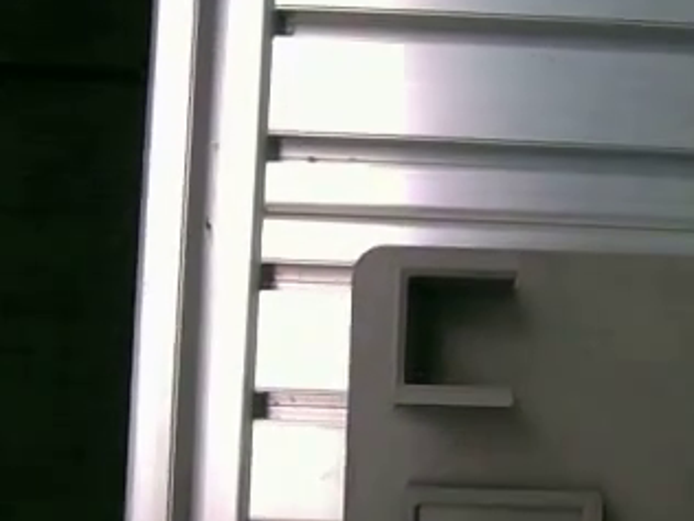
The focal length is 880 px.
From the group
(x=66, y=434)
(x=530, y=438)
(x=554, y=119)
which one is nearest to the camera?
(x=530, y=438)

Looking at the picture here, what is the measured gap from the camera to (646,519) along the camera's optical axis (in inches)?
9.60

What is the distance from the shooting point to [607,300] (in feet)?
0.840

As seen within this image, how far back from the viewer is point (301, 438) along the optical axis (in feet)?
0.884

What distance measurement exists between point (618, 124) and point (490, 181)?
4.4cm

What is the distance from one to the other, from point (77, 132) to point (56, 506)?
0.475m

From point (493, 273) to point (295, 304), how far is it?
0.248 feet

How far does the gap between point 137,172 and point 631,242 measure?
3.228 ft

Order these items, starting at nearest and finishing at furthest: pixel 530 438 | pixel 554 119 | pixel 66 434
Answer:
pixel 530 438 → pixel 554 119 → pixel 66 434

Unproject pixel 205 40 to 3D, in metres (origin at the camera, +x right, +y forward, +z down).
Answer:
(-0.043, 0.292, -0.068)

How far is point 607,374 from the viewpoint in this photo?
252 millimetres

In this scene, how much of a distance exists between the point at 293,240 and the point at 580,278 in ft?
0.294

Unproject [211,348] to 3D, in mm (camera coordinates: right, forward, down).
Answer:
(-41, 277, 28)

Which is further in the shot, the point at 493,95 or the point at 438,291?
the point at 493,95

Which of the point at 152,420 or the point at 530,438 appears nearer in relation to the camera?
the point at 530,438

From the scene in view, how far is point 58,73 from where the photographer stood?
119.3 cm

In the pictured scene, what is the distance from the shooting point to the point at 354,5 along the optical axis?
0.287 metres

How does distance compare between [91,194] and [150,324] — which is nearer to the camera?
[150,324]

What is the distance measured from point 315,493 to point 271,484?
0.046 ft

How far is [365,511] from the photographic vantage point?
0.838ft

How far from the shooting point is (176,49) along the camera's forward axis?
0.956ft

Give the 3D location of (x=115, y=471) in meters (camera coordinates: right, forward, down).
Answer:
(-0.290, 1.122, 0.267)

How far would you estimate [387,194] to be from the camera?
27.8 cm
